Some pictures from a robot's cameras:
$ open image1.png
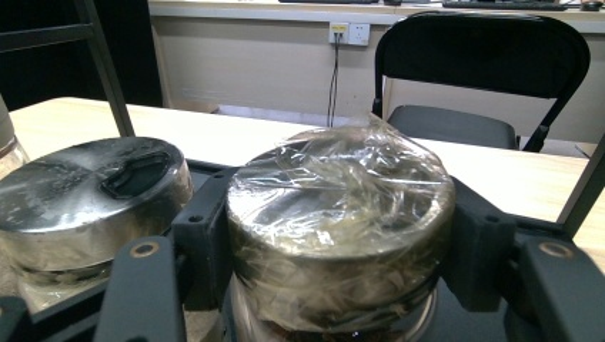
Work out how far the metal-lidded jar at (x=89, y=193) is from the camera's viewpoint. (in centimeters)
9.1 cm.
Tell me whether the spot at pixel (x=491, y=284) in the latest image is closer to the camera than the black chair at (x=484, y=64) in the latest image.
Yes.
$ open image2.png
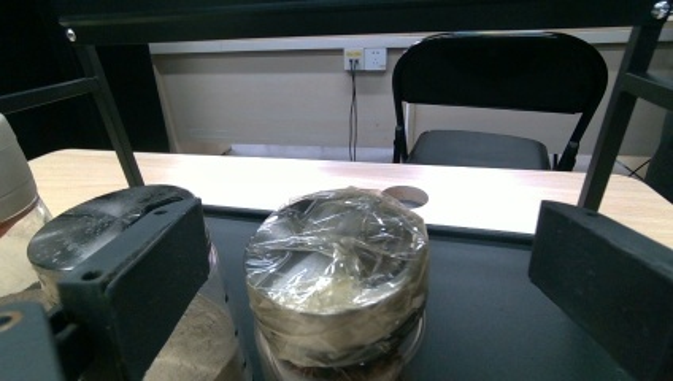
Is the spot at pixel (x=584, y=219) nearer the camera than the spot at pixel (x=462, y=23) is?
Yes.
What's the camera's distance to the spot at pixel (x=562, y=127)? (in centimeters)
141.6 cm.
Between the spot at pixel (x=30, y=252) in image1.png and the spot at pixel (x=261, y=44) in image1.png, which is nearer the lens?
The spot at pixel (x=30, y=252) in image1.png.
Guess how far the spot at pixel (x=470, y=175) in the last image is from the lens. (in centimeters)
41.9 cm.
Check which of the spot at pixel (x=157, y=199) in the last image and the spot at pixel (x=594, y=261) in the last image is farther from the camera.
The spot at pixel (x=157, y=199) in the last image.
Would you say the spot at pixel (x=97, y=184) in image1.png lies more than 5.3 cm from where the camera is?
Yes.
